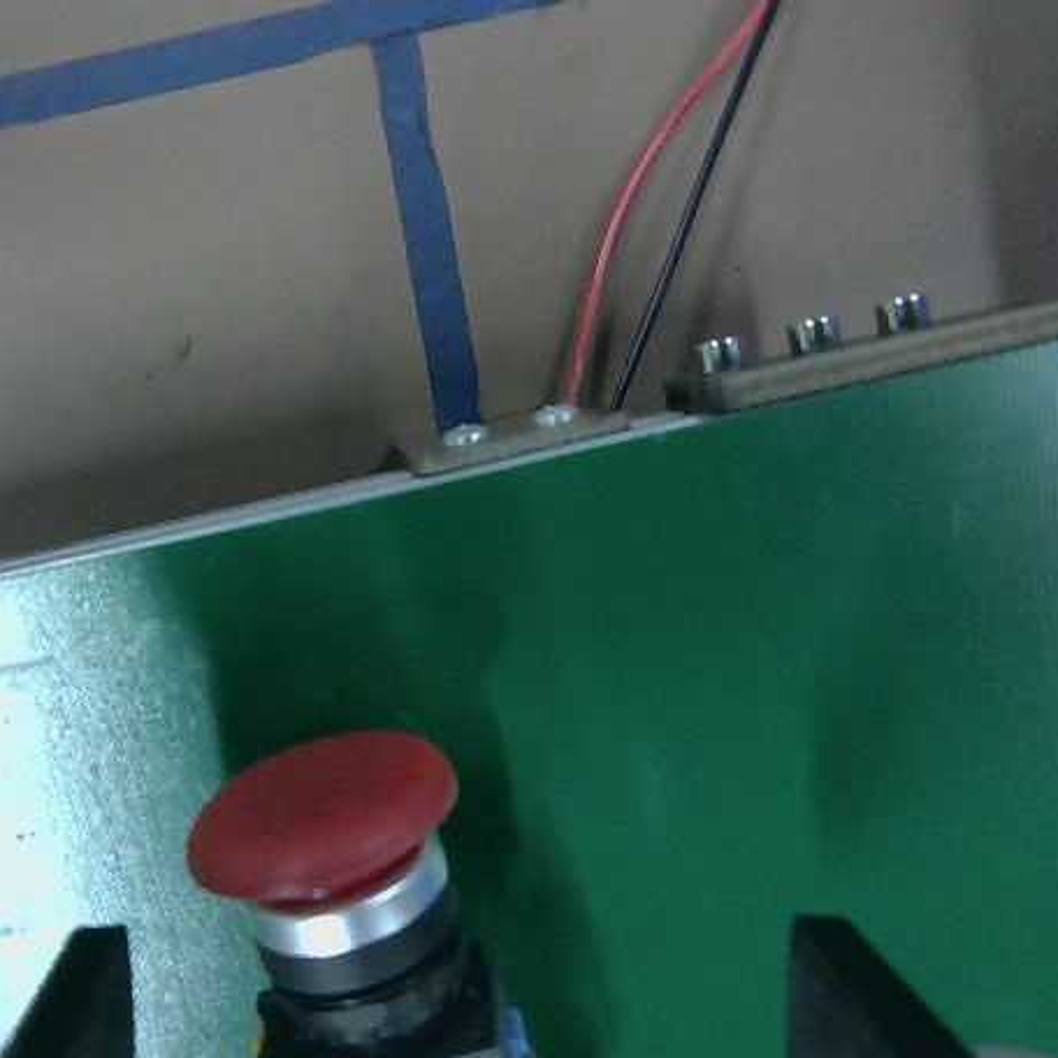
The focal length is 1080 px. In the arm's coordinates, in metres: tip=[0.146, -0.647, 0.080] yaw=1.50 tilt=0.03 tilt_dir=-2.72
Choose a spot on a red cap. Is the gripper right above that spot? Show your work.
Red cap: pixel (325, 817)
Where the gripper would land: (452, 945)
Error right in the picture: about -0.018 m
Error up in the picture: about 0.024 m
Picture right, in the arm's axes = (cos(yaw), sin(yaw)) = (cos(1.50), sin(1.50)) = (0.071, 0.997)
Picture up, in the arm's axes = (-sin(yaw), cos(yaw)) = (-0.997, 0.071)
Move = error right * picture right + error up * picture up = -0.018 * (0.071, 0.997) + 0.024 * (-0.997, 0.071) = (-0.025, -0.016) m
New position = tip + move = (0.146, -0.647) + (-0.025, -0.016) = (0.121, -0.663) m
Length of the move = sqrt((-0.025)^2 + (-0.016)^2) = 0.030 m
Lined up (within 0.02 m)? 0.030 >= 0.02, so no
